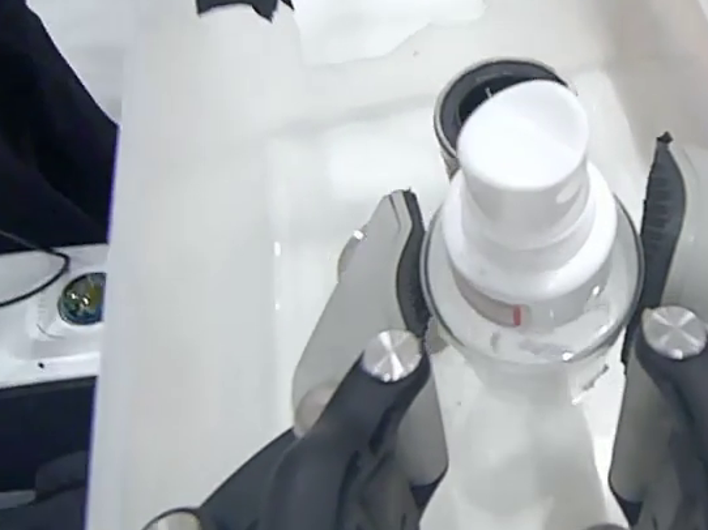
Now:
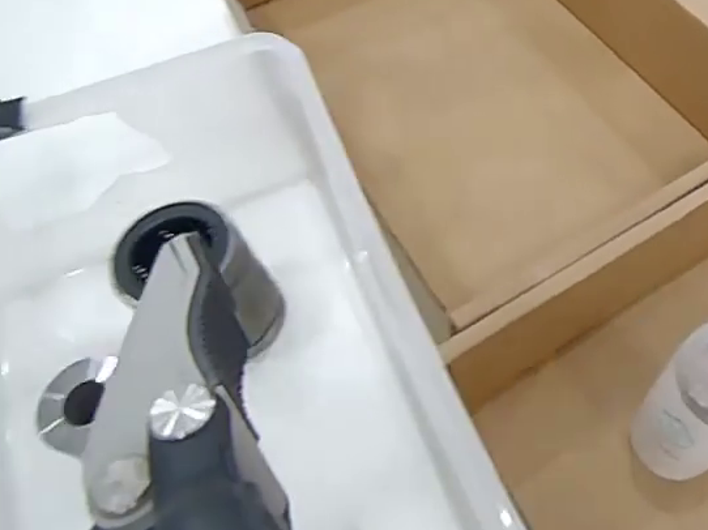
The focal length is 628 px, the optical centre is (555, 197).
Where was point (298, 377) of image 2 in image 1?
hidden
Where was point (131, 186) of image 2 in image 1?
[433, 38]
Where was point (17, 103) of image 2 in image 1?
out of view
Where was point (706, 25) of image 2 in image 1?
out of view
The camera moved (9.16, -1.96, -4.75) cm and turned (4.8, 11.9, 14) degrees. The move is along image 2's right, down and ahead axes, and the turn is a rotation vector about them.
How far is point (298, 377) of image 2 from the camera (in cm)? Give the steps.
Match in image 1: hidden, so can't triangulate
Estimated depth ≈ 29.8 cm
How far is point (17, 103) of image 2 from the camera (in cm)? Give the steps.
Match in image 1: out of view, so can't triangulate
Estimated depth ≈ 25.4 cm
